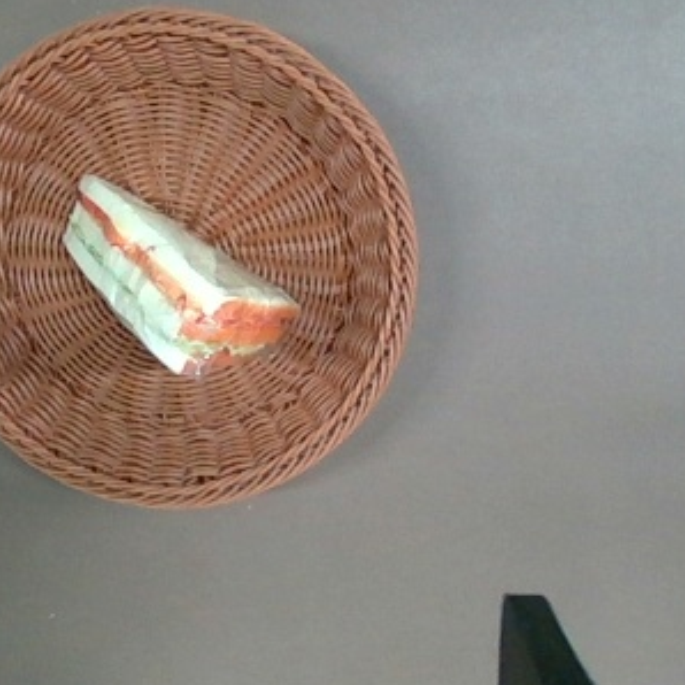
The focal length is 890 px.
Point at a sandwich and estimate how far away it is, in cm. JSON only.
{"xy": [173, 274], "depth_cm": 46.8}
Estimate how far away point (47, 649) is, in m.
0.62
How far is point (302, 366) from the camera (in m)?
0.57
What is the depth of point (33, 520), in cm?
60.3
